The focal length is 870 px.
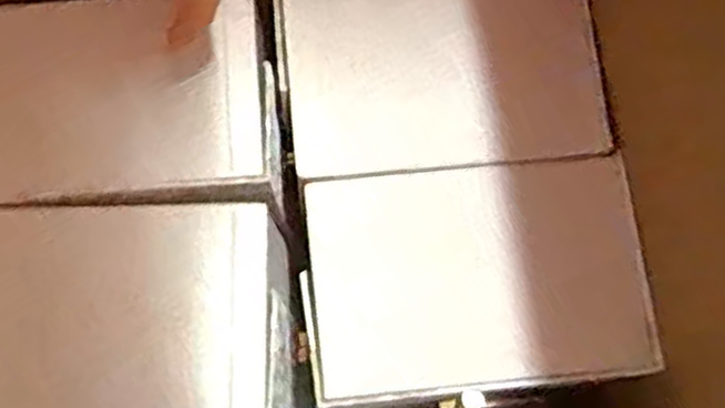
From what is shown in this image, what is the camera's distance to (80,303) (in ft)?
1.665

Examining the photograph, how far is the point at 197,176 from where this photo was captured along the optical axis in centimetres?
51.5

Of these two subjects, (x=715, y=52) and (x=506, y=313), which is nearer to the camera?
(x=715, y=52)

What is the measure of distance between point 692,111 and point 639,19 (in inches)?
2.33

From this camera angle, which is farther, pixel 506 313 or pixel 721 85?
pixel 506 313

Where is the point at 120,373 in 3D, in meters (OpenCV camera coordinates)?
(-0.142, 0.099, 0.502)

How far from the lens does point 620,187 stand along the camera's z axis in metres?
0.508

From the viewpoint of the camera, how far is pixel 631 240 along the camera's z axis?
50.3 centimetres

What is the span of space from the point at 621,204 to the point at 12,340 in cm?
36.1

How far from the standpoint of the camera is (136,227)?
51.4 centimetres

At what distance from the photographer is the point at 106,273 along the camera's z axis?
51.1 centimetres

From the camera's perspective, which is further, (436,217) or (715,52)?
(436,217)

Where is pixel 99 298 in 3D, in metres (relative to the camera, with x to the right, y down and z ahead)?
(-0.156, 0.056, 0.510)

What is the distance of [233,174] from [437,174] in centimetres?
12.3

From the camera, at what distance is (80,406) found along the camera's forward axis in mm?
496

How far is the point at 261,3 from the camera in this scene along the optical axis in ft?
1.762

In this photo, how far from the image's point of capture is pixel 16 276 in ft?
1.653

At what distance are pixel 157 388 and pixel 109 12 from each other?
0.231 m

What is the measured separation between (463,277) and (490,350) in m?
0.046

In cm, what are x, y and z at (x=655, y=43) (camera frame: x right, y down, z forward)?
(16.3, -8.9, 49.0)
